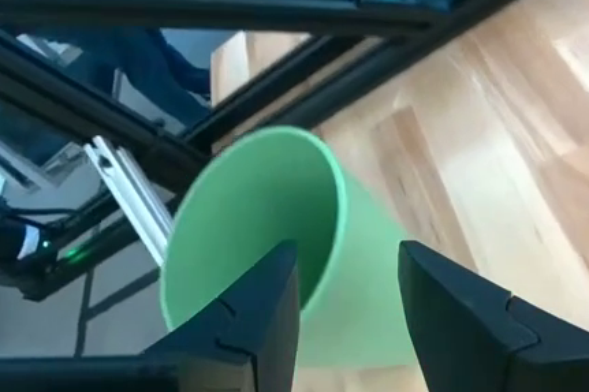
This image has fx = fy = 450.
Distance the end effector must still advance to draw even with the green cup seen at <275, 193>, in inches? 3.3 inches
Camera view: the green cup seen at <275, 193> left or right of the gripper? left
